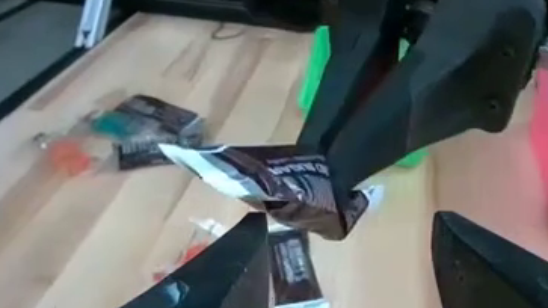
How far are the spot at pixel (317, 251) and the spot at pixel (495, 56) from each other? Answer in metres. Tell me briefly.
The 3D distance between the spot at pixel (317, 251) and the spot at pixel (495, 56) comes to 0.206m.
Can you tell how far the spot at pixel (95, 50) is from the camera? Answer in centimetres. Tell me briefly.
The spot at pixel (95, 50) sits 55.6cm from the camera.
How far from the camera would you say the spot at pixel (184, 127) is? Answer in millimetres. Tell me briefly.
Measured from the camera, the spot at pixel (184, 127) is 428mm away.
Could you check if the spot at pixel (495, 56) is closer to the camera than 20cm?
yes
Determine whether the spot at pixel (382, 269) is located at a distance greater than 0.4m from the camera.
no
